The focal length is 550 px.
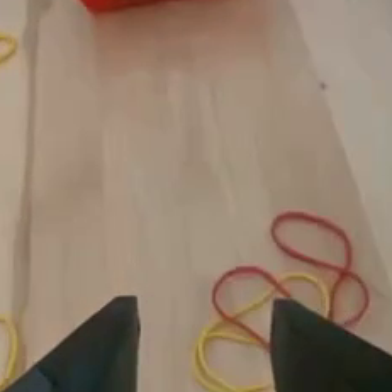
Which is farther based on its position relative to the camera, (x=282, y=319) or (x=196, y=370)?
(x=196, y=370)

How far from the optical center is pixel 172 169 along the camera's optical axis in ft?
1.08

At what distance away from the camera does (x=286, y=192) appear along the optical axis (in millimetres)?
309

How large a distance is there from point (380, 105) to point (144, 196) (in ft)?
0.48

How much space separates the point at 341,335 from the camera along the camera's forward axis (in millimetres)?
89

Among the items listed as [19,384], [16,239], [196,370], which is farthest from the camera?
[16,239]

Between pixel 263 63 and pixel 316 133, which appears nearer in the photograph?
pixel 316 133

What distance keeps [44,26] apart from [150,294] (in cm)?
24.9

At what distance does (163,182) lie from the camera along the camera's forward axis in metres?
0.33

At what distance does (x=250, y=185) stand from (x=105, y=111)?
115 mm

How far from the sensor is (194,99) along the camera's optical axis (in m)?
0.36

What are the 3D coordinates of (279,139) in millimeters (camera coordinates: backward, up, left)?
(-331, 32, -48)

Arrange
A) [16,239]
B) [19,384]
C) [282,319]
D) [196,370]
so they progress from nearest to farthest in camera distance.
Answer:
[19,384], [282,319], [196,370], [16,239]

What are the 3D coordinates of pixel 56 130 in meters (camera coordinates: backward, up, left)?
(-0.363, 0.044, 0.093)

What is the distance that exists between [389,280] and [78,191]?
0.18m

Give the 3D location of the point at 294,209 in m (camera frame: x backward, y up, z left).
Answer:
(-0.303, -0.008, -0.053)

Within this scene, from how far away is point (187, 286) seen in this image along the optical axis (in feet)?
0.94

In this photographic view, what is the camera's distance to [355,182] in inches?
12.08

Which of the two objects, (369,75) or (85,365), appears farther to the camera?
(369,75)

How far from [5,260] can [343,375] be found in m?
0.27

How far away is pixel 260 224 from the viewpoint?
11.84 inches

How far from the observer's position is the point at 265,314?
27.2 centimetres

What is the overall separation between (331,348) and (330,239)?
213mm
